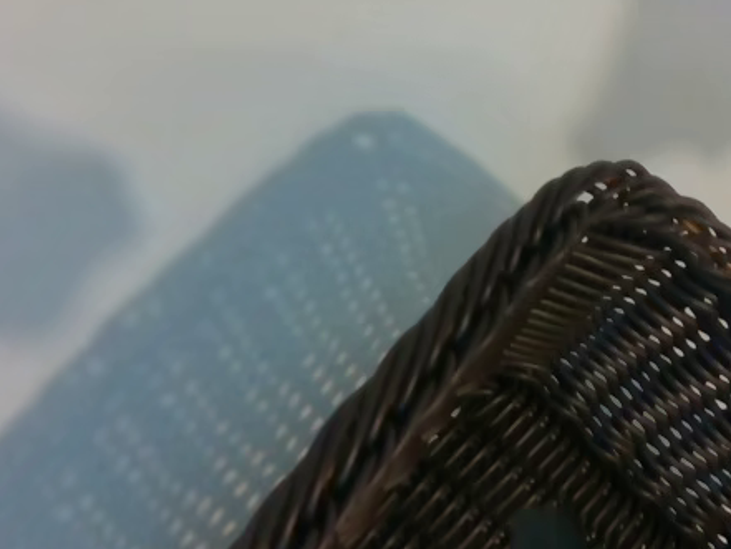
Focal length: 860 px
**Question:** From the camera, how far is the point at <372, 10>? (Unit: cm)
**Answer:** 20.9

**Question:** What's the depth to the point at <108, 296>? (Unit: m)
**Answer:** 0.173

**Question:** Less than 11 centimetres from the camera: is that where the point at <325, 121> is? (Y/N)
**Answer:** N

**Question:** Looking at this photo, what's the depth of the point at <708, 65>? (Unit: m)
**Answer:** 0.250

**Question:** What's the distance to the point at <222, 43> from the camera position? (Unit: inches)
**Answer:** 7.6

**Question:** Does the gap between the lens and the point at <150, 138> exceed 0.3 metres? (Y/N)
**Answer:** N

